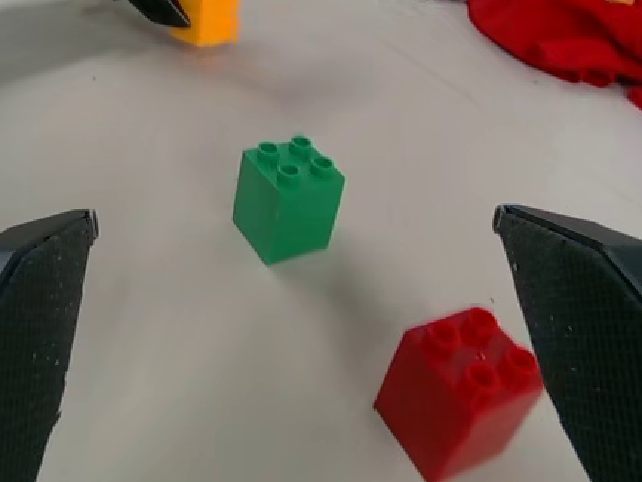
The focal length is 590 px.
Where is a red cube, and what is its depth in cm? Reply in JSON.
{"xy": [460, 390], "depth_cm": 15.8}
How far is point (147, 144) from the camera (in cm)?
29.8
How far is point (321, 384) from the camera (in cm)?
19.6
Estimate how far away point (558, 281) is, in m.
0.084
